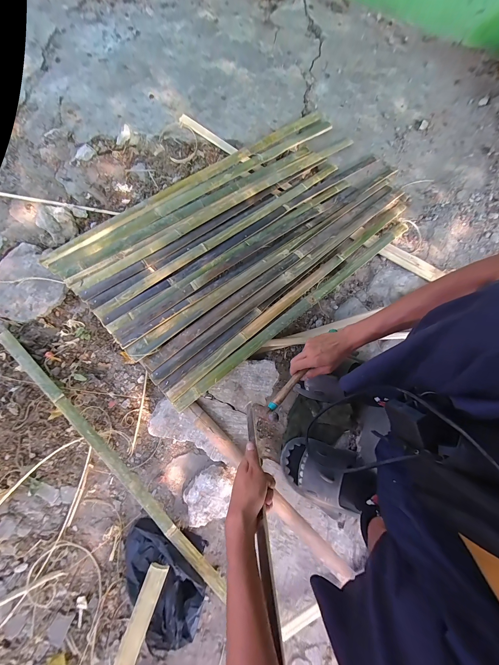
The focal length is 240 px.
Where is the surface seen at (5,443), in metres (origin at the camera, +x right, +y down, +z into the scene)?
(-0.560, 0.254, 0.546)

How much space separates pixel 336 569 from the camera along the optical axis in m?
0.505

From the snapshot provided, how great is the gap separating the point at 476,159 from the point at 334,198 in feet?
1.828

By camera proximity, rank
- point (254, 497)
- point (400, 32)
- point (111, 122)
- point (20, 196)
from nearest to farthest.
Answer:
point (254, 497) < point (20, 196) < point (111, 122) < point (400, 32)

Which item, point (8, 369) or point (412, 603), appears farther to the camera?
point (8, 369)

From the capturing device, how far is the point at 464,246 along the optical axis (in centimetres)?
76.0

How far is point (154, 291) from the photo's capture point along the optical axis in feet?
2.086

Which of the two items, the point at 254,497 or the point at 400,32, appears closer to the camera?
the point at 254,497

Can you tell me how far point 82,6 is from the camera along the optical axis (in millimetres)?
1060

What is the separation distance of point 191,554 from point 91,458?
0.322 m

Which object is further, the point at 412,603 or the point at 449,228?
the point at 449,228

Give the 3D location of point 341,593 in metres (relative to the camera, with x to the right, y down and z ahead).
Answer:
(0.133, 0.379, 0.348)

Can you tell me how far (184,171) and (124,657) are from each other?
124.3cm

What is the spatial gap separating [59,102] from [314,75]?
987 mm

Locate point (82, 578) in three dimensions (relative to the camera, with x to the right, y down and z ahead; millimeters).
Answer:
(-375, 555, 538)

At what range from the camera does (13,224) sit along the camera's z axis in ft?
2.403

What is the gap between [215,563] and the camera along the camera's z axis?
1.880 ft

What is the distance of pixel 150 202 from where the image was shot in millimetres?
702

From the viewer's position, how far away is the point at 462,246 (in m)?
0.761

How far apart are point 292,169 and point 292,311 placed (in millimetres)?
509

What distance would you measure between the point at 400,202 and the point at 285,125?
1.562 feet

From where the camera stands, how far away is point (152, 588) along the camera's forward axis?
478 mm

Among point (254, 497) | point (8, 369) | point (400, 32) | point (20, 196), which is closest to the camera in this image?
point (254, 497)
